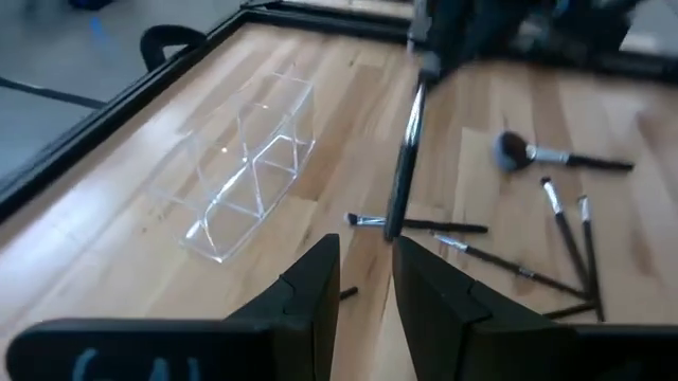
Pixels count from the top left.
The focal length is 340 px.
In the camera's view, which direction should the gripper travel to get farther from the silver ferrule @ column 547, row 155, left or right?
left
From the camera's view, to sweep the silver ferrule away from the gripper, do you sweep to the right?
yes
